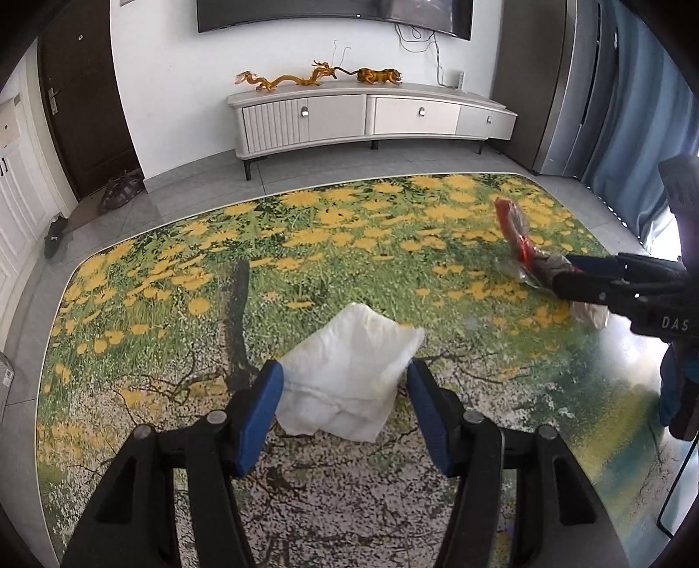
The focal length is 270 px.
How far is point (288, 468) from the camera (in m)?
0.10
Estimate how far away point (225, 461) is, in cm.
6.0
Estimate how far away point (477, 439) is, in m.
0.06
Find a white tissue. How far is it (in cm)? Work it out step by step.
Location: (343, 373)
Opposite edges: (289, 351), (394, 399)
Size in pixels = sqrt((394 - 289)**2 + (399 - 351)**2) = 115 px
True size ~ 5.5 cm
Distance from the camera = focal length * true size / size in pixels = 270 * 5.5 / 115 = 12.9 cm
